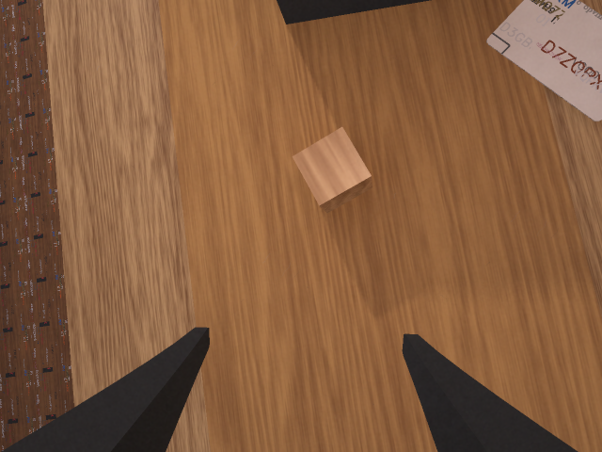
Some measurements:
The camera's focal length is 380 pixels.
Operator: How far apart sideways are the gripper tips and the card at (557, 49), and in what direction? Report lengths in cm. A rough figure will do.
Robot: 16cm right.
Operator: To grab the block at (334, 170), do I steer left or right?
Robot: Right.
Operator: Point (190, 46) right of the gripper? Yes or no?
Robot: no
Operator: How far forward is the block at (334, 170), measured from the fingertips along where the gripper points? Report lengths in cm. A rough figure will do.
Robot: 11cm along the approach axis.
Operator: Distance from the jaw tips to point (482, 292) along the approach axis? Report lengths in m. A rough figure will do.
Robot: Point (482, 292): 0.11m.
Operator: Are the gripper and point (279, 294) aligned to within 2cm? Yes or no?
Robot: no
